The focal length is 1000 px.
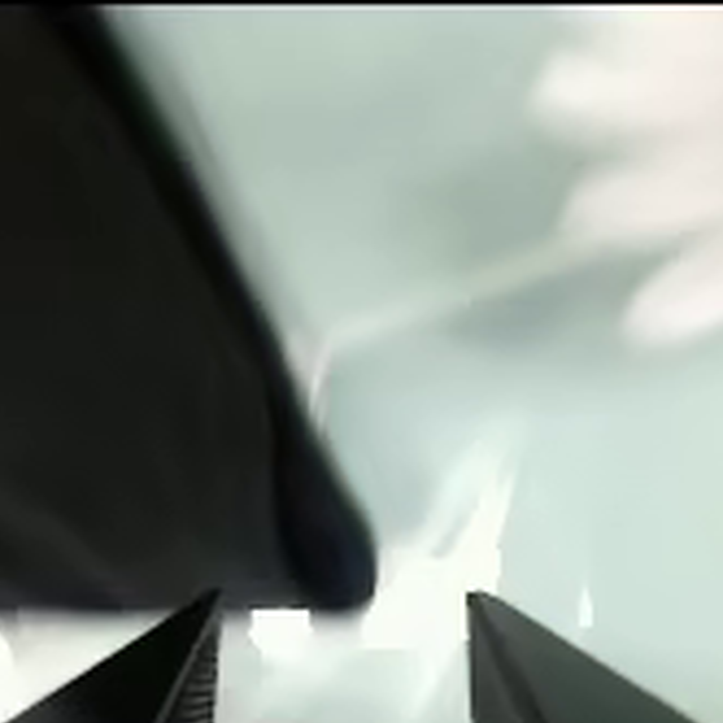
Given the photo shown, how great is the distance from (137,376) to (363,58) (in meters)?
0.114

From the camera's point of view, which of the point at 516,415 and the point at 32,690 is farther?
the point at 32,690

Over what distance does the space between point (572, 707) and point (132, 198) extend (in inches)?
6.02

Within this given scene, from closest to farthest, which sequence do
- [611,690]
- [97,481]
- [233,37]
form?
[611,690], [233,37], [97,481]

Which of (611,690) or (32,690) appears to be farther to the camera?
(32,690)

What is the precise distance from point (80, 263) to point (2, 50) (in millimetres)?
52

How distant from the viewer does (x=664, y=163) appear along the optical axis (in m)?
0.174

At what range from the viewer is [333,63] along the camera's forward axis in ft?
0.624

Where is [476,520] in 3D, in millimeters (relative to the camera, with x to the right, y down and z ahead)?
(28, 38, 239)

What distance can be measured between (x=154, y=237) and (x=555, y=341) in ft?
0.319

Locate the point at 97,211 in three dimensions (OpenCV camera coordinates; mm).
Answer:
(-63, -36, 240)

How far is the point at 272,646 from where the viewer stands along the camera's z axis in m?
0.301

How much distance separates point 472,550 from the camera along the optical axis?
24.4 cm

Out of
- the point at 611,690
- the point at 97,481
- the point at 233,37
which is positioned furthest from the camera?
the point at 97,481

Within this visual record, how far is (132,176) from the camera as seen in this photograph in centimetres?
23.0

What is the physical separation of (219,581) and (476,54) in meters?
0.180

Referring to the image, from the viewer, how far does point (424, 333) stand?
0.710 feet

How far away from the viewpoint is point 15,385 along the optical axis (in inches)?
11.14

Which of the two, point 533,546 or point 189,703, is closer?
point 189,703

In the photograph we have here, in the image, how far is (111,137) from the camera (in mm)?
226

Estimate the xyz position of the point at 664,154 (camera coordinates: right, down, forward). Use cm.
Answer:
(5.1, -3.5, 17.3)

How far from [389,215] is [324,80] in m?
0.029

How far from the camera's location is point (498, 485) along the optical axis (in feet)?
0.755
